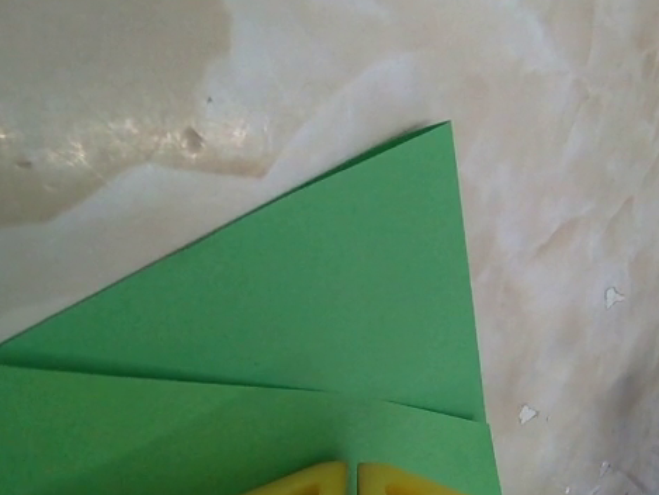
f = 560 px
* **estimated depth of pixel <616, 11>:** 0.133 meters.
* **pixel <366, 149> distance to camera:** 0.085 meters.
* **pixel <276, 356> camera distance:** 0.078 meters.
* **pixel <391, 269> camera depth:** 0.092 meters.
